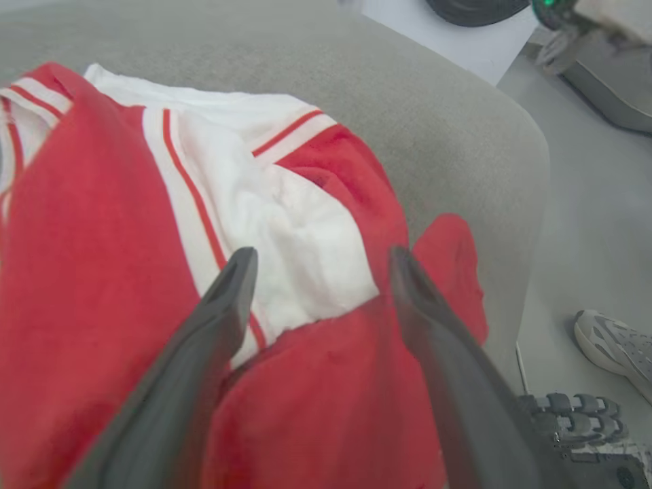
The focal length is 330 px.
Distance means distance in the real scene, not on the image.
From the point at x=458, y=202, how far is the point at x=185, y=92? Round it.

Just about 0.20m.

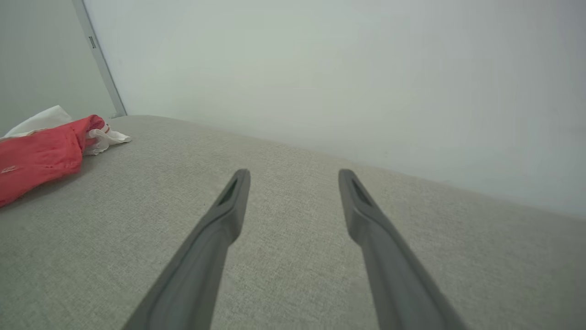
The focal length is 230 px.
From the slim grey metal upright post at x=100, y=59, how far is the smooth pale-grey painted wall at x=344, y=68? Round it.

Just about 0.86m.

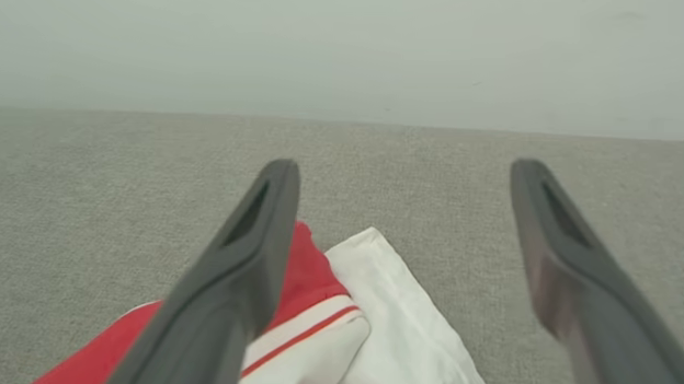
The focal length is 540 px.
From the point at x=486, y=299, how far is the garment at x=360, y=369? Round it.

Just about 0.08m.

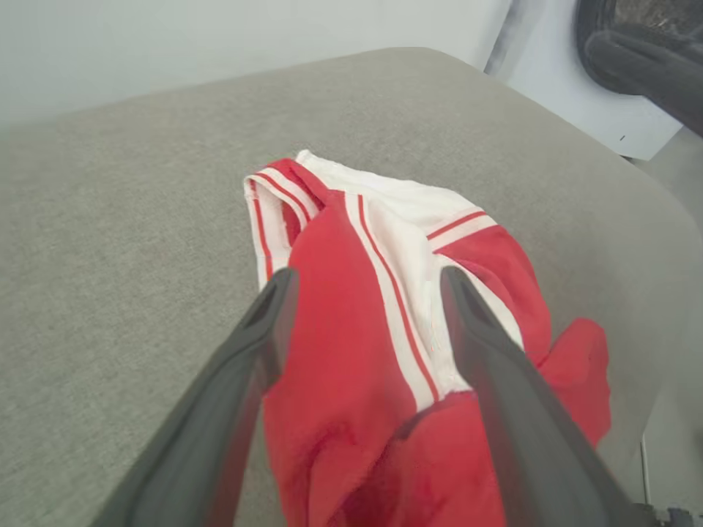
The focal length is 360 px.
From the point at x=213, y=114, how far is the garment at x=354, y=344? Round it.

Just about 0.28m.

